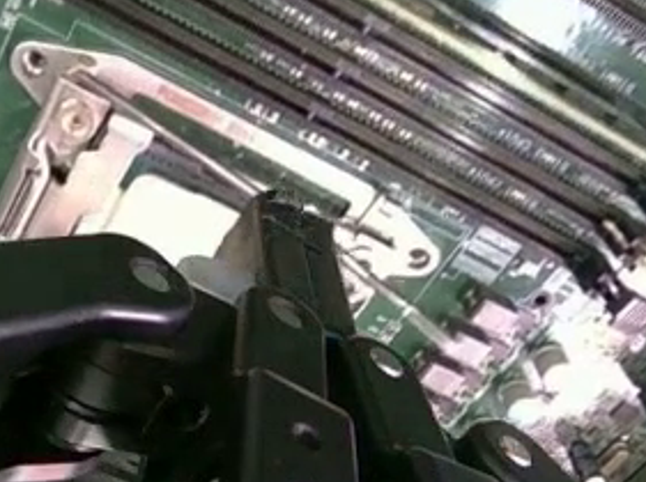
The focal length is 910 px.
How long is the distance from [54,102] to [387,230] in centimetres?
7.7

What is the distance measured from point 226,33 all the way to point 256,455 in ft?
0.369

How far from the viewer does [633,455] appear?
0.247 m

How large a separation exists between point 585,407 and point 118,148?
0.443 feet

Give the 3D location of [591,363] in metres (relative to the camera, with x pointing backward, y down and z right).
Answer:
(-0.231, 0.030, 0.065)

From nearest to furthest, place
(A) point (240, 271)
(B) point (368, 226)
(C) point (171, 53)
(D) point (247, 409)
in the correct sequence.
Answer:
(D) point (247, 409), (A) point (240, 271), (C) point (171, 53), (B) point (368, 226)

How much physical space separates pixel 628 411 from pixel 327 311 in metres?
0.133

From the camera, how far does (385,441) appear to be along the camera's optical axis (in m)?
0.109

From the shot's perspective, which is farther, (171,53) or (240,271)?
(171,53)

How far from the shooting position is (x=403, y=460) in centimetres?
10.3

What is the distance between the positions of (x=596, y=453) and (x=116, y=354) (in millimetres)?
174

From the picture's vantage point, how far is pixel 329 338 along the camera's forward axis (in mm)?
131

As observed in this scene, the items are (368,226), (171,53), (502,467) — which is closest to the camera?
(502,467)

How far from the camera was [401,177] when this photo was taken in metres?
0.200

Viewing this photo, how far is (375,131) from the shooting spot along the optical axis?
192 millimetres

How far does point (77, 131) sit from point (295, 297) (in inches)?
2.87

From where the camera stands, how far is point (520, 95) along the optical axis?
0.192 meters

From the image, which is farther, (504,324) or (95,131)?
(504,324)

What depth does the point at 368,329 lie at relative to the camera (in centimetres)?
22.0

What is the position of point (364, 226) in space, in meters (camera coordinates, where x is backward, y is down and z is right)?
(-0.203, -0.003, 0.009)

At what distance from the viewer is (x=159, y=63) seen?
0.183m

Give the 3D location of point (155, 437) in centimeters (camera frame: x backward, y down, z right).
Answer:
(-11.2, 2.5, -2.1)
